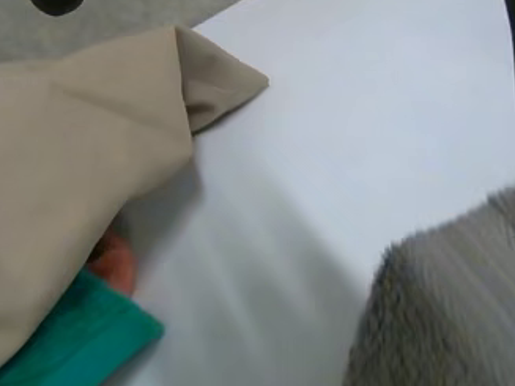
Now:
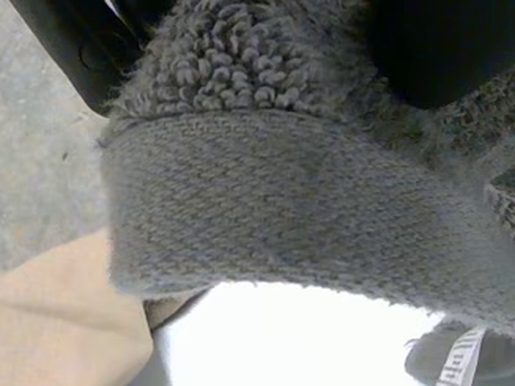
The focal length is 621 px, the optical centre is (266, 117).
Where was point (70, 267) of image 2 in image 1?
[119, 62]
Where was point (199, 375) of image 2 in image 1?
[232, 181]
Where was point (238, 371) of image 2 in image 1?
[271, 181]
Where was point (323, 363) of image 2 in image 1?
[356, 183]
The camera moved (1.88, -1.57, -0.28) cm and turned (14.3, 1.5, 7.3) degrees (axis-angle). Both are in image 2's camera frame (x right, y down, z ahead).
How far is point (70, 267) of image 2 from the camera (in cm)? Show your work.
In image 1: (119, 62)
Lens distortion: small
Corrected for the turn = (119, 62) rotated by (-14.3, -1.5, -7.3) degrees = (104, 238)
Disparity in x = 104 - 70 = 34 px
Pixels from centre = 104 - 266 = -162 px
Depth = (focal length * move right - pixels from centre * move ahead) / disparity = (621 * 1.88 - (-162) * (-0.28)) / 34 = (1167.48 - 45.36) / 34 = 1122.12 / 34 = 33.0 cm
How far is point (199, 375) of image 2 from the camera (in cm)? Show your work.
In image 1: (232, 181)
Lens distortion: small
Corrected for the turn = (232, 181) rotated by (-14.3, -1.5, -7.3) degrees = (232, 350)
Disparity in x = 232 - 199 = 33 px
Pixels from centre = 232 - 266 = -34 px
Depth = (focal length * move right - pixels from centre * move ahead) / disparity = (621 * 1.88 - (-34) * (-0.28)) / 33 = (1167.48 - 9.52) / 33 = 1157.96 / 33 = 35.1 cm
